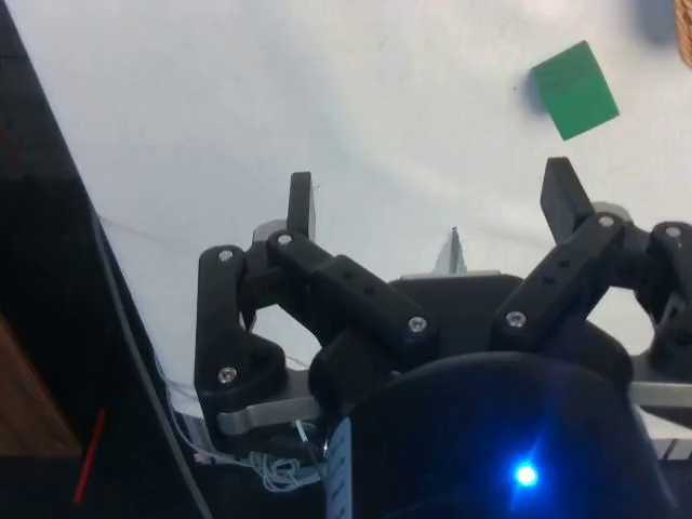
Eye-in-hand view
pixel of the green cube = 575,91
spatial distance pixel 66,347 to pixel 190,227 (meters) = 0.701
